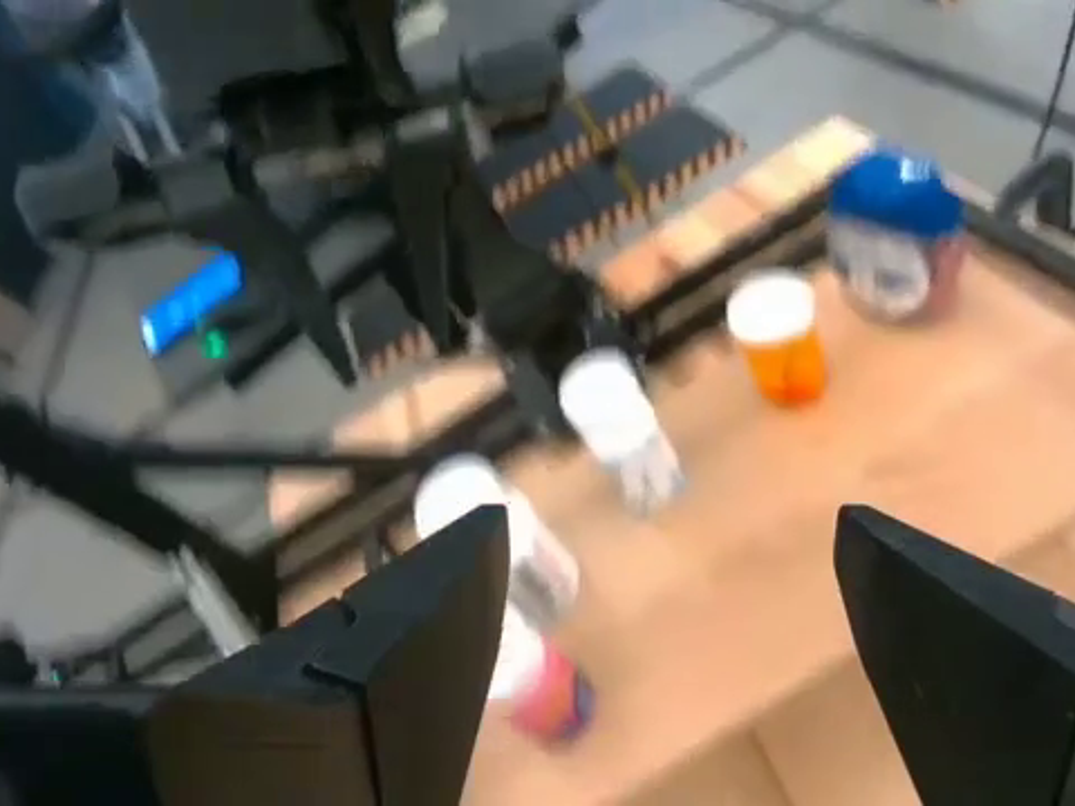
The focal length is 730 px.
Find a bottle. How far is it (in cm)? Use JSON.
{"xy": [894, 209], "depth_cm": 36.5}
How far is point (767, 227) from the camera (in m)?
0.727
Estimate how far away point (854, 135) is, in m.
0.795
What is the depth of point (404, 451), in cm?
65.1
